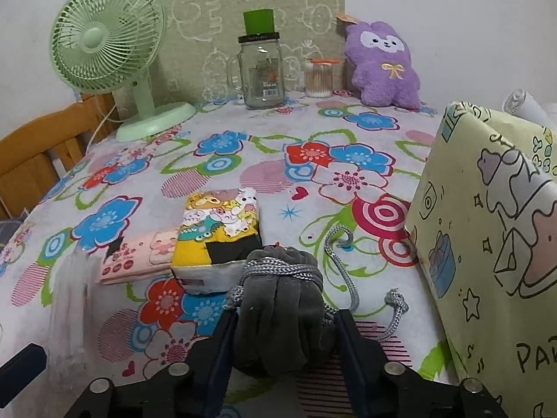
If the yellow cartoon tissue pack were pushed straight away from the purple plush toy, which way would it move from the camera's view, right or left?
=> left
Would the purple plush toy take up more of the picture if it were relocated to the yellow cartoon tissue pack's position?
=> yes
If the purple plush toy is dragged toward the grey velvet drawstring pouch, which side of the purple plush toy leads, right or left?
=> left
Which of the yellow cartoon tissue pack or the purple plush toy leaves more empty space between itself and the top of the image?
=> the yellow cartoon tissue pack
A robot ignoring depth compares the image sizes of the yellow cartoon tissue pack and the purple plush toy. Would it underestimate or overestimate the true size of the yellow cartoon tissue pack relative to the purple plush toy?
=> overestimate
